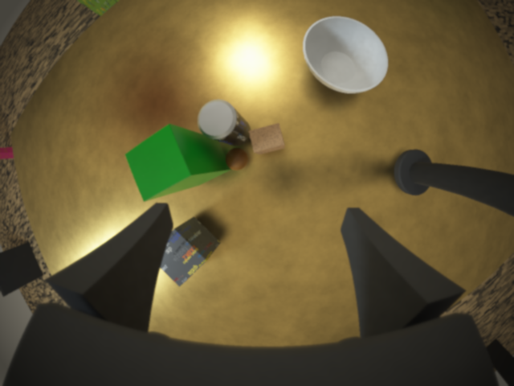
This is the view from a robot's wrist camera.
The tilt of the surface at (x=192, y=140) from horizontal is 90°.
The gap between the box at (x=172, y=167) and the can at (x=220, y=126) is 1.2 centimetres.
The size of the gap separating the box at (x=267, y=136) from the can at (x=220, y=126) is 0.8 centimetres.
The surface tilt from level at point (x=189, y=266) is 0°.
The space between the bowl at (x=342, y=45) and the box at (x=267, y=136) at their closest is 10.0 centimetres.
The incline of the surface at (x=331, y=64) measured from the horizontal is 0°.
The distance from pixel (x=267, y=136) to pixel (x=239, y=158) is 7.2 centimetres.
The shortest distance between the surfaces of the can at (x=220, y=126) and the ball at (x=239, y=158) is 0.4 centimetres.
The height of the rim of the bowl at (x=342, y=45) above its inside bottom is 6.8 centimetres.
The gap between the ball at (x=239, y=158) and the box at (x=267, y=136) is 1.9 centimetres.
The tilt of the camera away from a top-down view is 10°.
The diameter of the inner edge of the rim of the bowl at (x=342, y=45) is 14.1 centimetres.
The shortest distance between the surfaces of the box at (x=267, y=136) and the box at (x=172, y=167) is 5.9 centimetres.
